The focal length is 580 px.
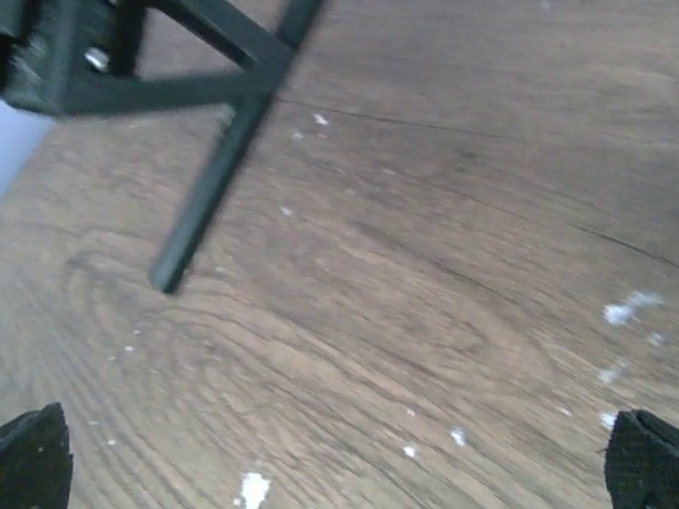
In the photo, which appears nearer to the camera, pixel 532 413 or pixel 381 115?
pixel 532 413

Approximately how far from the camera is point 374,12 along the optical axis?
41.3 centimetres

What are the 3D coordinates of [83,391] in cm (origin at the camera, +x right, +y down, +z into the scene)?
(-17.7, 9.5, 40.1)

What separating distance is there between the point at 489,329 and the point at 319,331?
0.095 m

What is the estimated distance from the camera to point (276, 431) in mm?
301

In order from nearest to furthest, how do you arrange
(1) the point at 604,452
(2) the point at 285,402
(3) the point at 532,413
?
(1) the point at 604,452
(3) the point at 532,413
(2) the point at 285,402

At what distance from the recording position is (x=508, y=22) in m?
0.338

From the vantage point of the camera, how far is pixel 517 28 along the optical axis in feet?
1.090

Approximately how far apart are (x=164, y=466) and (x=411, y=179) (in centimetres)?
21.6

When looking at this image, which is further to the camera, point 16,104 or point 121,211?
point 121,211

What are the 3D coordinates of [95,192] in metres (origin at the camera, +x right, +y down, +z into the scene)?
(-0.219, -0.056, 0.517)

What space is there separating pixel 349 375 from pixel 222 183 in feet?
0.412

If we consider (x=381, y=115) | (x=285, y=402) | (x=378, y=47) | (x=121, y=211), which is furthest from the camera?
(x=121, y=211)

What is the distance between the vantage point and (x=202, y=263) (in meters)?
0.391

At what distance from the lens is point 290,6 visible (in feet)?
0.678

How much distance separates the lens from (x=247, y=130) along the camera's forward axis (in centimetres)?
21.5

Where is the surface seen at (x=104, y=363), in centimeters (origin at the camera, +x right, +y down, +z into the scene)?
(-16.3, 7.5, 40.2)

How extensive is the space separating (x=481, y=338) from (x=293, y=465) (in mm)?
113

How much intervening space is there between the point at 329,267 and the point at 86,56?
0.183 m

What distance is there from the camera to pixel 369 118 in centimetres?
36.7

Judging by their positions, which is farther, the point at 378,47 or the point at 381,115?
the point at 378,47

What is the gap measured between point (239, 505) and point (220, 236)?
0.174 m

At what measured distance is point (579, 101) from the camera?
288mm
